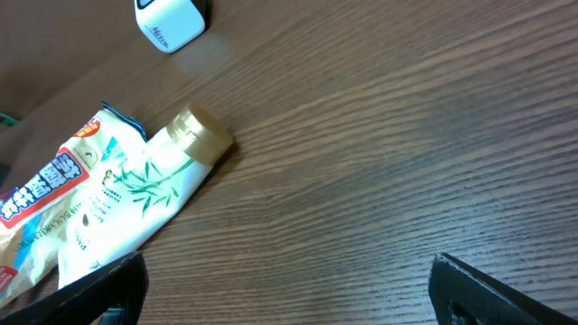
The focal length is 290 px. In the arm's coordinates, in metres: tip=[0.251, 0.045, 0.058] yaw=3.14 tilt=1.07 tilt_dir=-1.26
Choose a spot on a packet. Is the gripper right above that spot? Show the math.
Packet: pixel (41, 206)
Spot straight below the gripper: (356, 296)
Error right in the image ≈ -0.297 m
Error up in the image ≈ 0.093 m
Image right, in the arm's axes = (cos(yaw), sin(yaw)) = (cos(3.14), sin(3.14)) = (-1.000, 0.002)
Image up, in the arm's axes = (-sin(yaw), cos(yaw)) = (-0.002, -1.000)
Move = error right * image right + error up * image up = -0.297 * (-1.000, 0.002) + 0.093 * (-0.002, -1.000) = (0.297, -0.094) m
Target = tip + move = (0.251, 0.045) + (0.297, -0.094) = (0.548, -0.049) m
Distance to move = sqrt(0.297^2 + (-0.094)^2) = 0.312 m
Lined up (within 0.02 m)? 0.312 >= 0.02, so no
